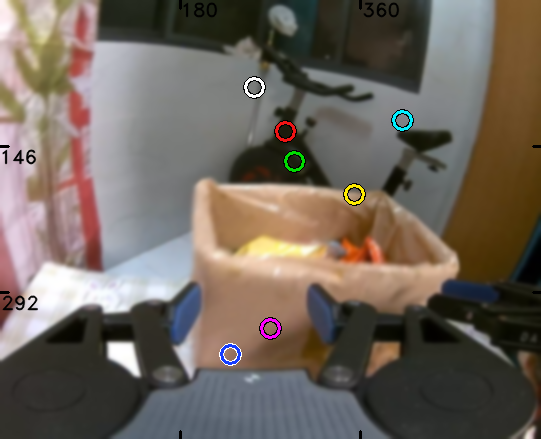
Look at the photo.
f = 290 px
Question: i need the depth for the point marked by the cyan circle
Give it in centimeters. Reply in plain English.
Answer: The range from the camera to the point marked by the cyan circle is 125.2 cm.

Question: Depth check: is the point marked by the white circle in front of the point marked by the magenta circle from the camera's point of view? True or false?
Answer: False

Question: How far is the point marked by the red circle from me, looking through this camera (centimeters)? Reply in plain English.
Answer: The depth at the point marked by the red circle is 133.5 cm.

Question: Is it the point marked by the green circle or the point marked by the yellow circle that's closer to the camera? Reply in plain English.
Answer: Comparing the point marked by the green circle with the point marked by the yellow circle, the nearer to the camera is the point marked by the yellow circle.

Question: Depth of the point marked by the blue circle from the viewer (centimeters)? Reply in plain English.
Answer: The distance between the lens and the point marked by the blue circle is 26.6 cm.

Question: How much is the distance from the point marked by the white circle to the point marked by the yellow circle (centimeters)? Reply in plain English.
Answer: The real-world distance between the point marked by the white circle and the point marked by the yellow circle is approximately 136.5 cm.

